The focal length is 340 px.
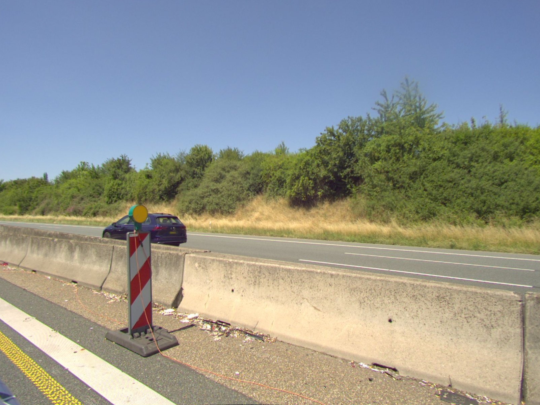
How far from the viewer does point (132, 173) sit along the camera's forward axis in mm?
55339

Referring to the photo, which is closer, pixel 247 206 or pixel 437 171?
pixel 437 171

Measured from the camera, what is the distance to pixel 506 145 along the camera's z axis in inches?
908

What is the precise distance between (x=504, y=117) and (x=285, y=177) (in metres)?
18.5

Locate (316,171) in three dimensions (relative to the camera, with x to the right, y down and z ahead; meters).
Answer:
(4.01, -2.61, 30.06)

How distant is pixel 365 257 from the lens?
12.9 metres

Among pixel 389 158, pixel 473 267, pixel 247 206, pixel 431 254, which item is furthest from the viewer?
pixel 247 206

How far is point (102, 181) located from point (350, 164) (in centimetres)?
4805

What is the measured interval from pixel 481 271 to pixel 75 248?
34.0 ft

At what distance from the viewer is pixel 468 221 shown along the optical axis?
20115mm

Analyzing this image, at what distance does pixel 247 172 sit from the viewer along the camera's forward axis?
1478 inches

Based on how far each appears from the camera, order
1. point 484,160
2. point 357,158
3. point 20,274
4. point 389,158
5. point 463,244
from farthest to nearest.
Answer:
point 357,158 > point 389,158 > point 484,160 > point 463,244 > point 20,274

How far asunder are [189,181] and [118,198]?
17574 millimetres

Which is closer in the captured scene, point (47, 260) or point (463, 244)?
point (47, 260)

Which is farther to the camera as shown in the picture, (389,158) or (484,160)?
(389,158)

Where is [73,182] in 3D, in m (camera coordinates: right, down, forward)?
(-41.93, -4.13, 69.19)

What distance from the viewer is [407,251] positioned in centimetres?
1618

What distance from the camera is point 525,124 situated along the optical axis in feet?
80.1

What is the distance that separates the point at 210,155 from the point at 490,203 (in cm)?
3223

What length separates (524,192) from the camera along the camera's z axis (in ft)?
66.4

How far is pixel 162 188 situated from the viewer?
45640 mm

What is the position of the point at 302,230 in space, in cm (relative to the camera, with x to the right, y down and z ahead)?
(225, 192, 2395)

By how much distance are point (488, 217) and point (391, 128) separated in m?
9.15
